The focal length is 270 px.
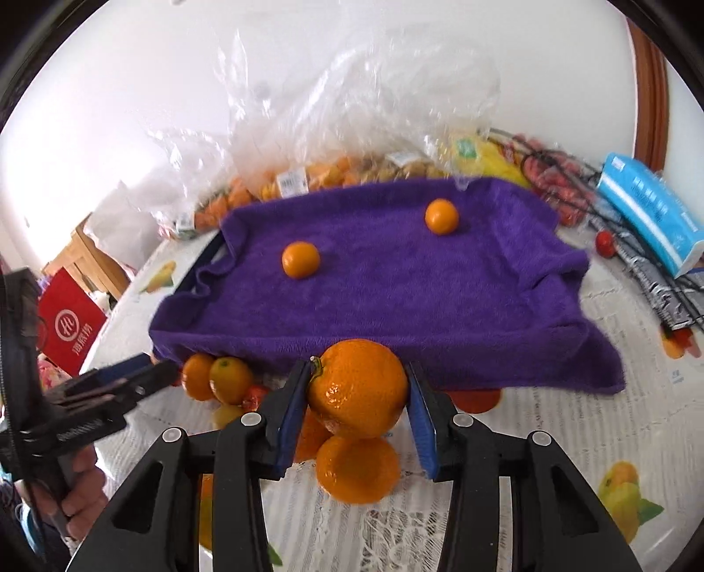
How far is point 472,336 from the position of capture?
133 mm

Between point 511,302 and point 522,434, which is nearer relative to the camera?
point 522,434

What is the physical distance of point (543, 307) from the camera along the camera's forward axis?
151mm

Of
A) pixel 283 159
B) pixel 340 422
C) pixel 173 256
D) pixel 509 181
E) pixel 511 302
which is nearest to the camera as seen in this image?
pixel 340 422

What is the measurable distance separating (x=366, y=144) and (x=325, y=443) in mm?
337

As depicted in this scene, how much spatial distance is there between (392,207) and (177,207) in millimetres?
329

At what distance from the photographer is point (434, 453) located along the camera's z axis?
0.065 metres

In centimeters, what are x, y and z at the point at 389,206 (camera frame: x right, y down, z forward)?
(3.5, -10.3, 28.6)

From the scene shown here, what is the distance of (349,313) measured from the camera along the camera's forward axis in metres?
0.206

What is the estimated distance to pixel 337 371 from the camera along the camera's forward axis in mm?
96

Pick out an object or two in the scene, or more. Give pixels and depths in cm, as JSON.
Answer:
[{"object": "purple towel", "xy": [374, 285], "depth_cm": 22.0}, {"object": "dimpled orange", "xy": [358, 388], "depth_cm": 9.2}]

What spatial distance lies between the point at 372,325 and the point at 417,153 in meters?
0.262

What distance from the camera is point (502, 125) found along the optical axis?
33.4 cm

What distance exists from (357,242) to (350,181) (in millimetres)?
121

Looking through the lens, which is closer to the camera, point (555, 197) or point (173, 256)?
point (555, 197)

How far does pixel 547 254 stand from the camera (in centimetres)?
15.5

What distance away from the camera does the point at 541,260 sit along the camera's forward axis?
6.12 inches

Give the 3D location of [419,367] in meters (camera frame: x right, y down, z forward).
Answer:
(0.025, 0.028, 0.107)
